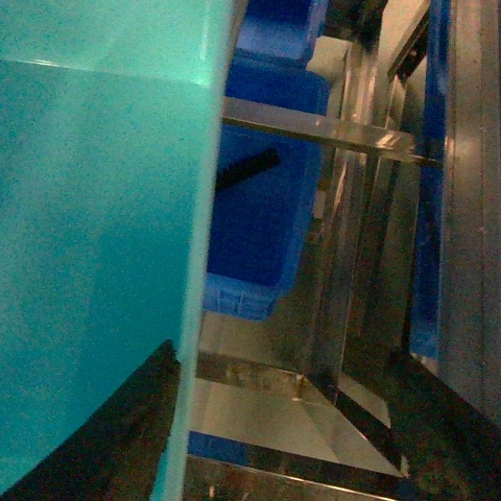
### If the end effector travels 0.07 metres straight along where it's pointed, does it stop short of the turquoise bin at <62, 120>?
Yes.

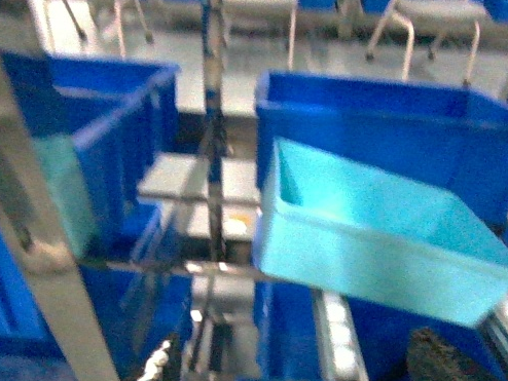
### If the end effector travels 0.2 metres straight along where it's pointed, does it stop short of the turquoise bin at <448, 268>?
Yes.

